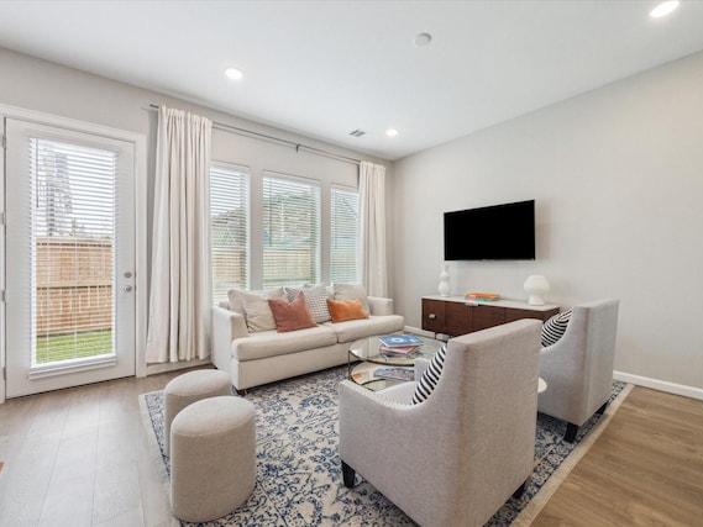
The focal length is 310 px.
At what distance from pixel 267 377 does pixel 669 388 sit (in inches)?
138

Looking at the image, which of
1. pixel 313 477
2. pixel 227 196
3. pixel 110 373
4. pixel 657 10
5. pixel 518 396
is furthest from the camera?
pixel 227 196

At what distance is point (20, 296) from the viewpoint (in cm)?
256

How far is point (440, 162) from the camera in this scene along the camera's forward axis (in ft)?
14.7

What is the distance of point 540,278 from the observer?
10.8 ft

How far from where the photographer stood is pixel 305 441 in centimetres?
197

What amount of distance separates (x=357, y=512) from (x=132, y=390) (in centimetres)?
240

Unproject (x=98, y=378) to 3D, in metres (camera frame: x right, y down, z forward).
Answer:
(-2.35, 1.07, 2.89)

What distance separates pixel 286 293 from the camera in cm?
356

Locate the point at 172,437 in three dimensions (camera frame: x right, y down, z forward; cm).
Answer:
(-78, 76, 136)

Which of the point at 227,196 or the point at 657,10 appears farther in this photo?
the point at 227,196

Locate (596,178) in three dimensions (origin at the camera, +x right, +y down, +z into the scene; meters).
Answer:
(2.45, -0.85, 3.04)

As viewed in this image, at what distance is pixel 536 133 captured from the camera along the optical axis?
3467 millimetres

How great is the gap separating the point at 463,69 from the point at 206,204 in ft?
9.41

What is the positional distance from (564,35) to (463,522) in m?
3.14

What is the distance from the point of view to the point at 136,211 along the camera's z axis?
9.96ft

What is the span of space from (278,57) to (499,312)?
3.28 metres

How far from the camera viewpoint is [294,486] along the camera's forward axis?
61.6 inches

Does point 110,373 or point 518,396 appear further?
point 110,373

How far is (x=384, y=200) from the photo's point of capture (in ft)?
16.6

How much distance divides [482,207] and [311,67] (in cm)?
255

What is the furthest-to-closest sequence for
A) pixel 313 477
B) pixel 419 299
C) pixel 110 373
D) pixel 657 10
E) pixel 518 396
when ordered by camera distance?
pixel 419 299
pixel 110 373
pixel 657 10
pixel 313 477
pixel 518 396

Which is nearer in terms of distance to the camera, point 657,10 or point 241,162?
point 657,10
